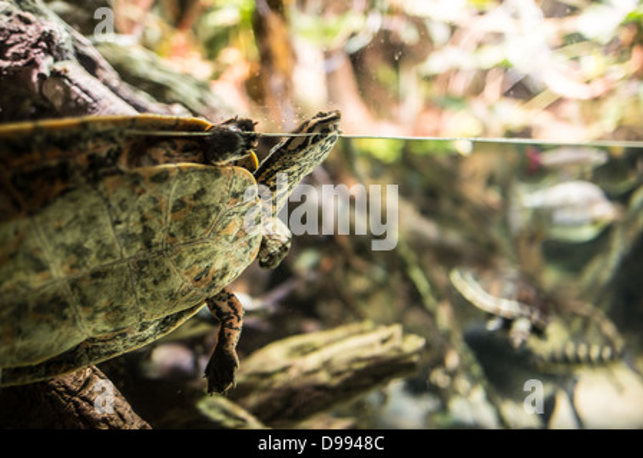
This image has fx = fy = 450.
Query: I need the width of the wooden log near 322,369. Round it. Tell me briefly.
Result: Looks like 6 cm.
Query: From the camera, how far is the wooden log near 322,369? Round it. Answer in a sentence.
Result: Its depth is about 36 cm.
